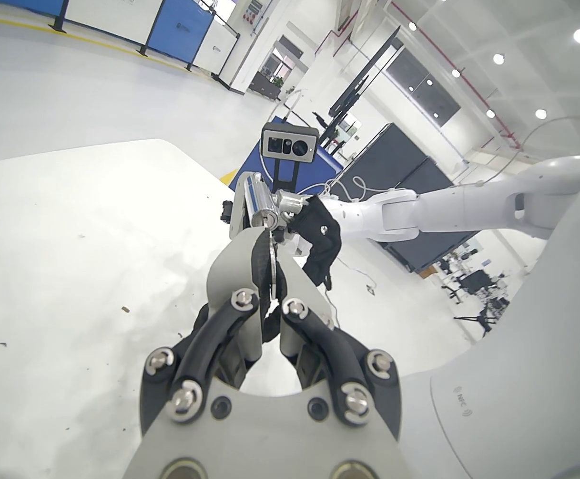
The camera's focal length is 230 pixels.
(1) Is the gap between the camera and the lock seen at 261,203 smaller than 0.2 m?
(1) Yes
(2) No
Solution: 1
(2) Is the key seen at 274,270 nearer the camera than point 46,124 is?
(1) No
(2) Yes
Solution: 2
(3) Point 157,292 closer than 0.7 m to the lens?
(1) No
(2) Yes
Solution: 2
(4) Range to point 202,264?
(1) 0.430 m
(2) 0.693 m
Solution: 1
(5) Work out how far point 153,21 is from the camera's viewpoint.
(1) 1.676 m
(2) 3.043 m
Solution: 2
